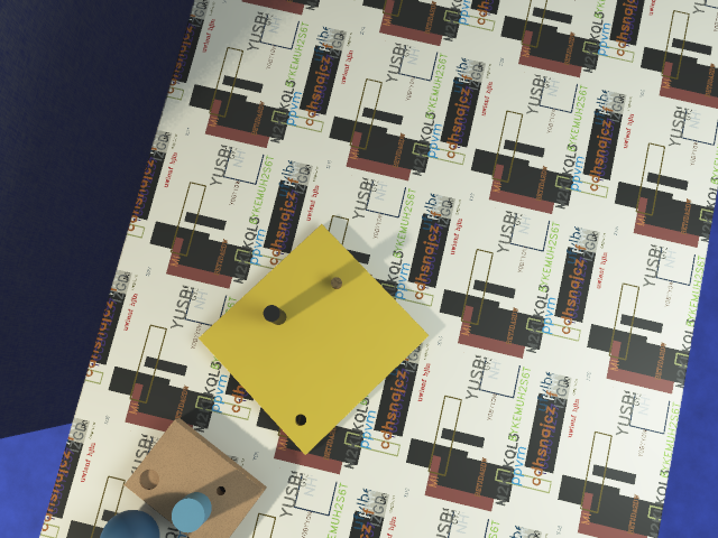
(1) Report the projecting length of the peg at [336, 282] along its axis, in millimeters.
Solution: 12
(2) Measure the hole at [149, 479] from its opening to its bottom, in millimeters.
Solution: 5
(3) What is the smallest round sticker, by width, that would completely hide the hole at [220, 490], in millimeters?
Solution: 9
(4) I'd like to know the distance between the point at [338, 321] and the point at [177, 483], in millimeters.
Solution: 231
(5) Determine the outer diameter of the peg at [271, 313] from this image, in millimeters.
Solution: 16
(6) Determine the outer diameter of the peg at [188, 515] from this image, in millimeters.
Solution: 32
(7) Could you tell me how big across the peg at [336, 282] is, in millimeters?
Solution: 12
